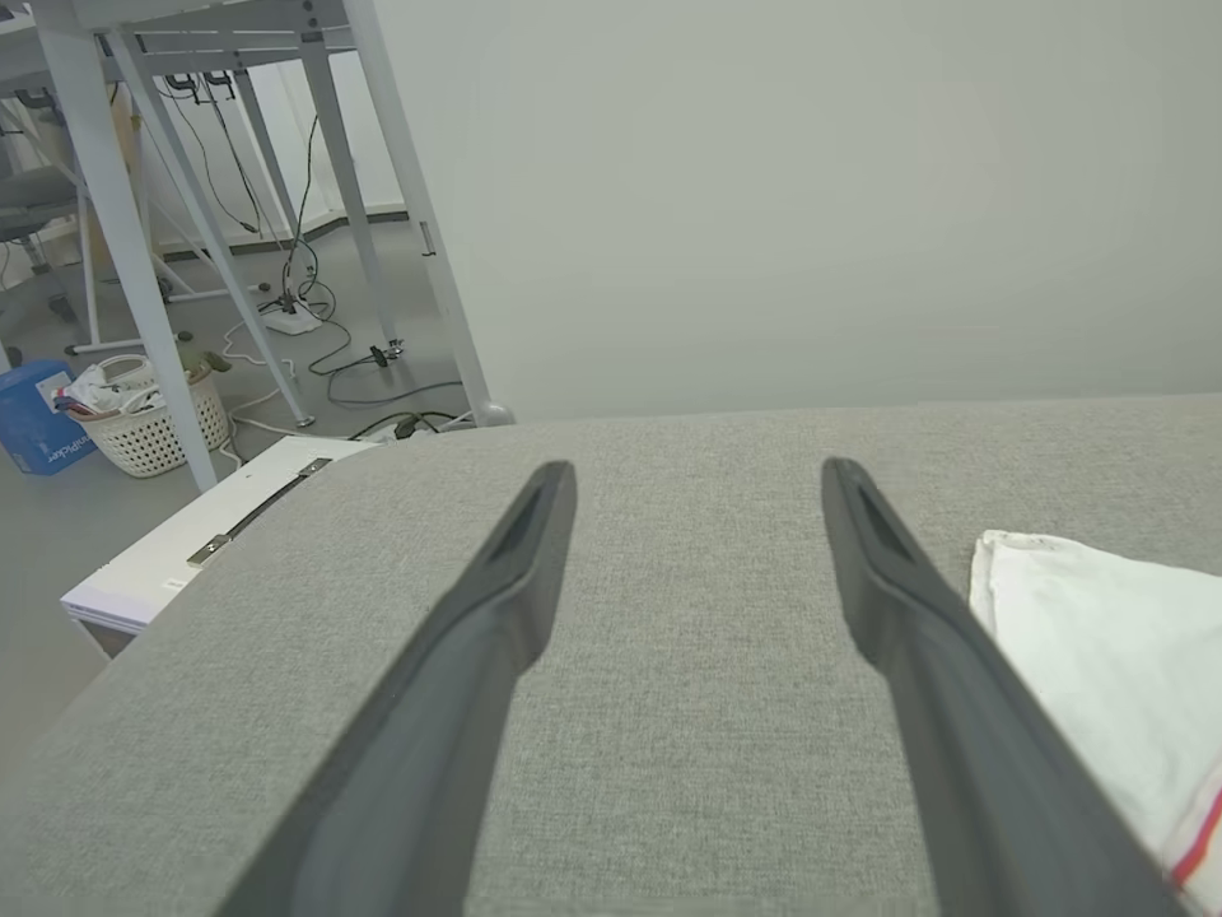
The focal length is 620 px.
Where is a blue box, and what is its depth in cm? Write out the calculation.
Location: (42, 437)
Endpoints: (12, 369), (57, 470)
Span in the image = √((57 - 12)² + (470 - 369)²) = 111 px
Physical span ≈ 21.7 cm
Distance = focal length × physical span / span in the image = 620 × 21.7 / 111 = 121.2 cm
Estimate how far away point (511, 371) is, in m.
0.703
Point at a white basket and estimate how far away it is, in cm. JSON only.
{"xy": [133, 437], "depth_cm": 112.6}
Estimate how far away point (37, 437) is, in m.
1.205
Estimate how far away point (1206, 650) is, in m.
0.222
